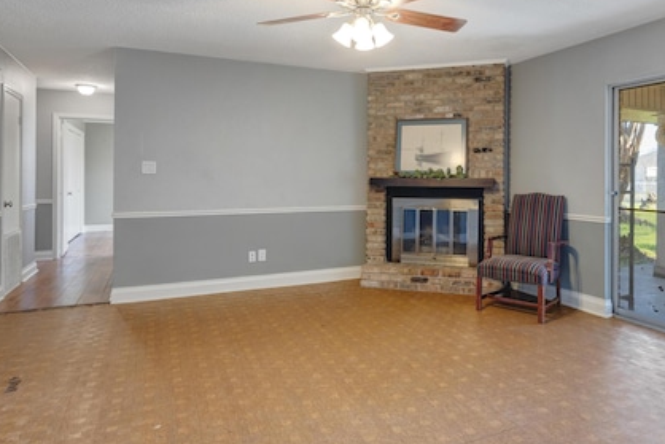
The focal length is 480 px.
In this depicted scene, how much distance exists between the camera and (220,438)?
7.79 ft

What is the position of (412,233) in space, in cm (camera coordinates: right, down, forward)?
(94, 12, 543)

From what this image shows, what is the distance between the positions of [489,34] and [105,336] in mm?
3898

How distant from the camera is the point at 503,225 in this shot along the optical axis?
16.3ft

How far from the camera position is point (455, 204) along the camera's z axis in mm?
5170

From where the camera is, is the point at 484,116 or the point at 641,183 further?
the point at 484,116

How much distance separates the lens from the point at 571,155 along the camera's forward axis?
4284 mm

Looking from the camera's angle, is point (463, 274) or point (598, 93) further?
point (463, 274)

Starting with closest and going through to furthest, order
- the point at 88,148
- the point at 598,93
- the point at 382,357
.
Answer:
the point at 382,357, the point at 598,93, the point at 88,148

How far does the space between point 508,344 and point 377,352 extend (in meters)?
0.96

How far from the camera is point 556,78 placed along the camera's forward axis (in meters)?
4.40

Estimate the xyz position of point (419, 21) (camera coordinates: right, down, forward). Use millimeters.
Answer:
(528, -1211, 2777)

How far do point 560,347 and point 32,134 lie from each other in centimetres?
613

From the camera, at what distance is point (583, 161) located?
13.7ft

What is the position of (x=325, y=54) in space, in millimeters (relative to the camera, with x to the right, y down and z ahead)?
(-56, -1683, 4749)

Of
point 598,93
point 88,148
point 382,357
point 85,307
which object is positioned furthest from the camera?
point 88,148

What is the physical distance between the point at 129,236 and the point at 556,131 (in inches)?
168

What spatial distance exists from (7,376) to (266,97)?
329cm

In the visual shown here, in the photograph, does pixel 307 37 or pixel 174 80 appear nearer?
pixel 307 37

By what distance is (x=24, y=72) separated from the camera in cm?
576

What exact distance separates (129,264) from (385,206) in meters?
2.67

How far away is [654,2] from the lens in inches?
119

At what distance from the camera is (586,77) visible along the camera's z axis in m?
4.07
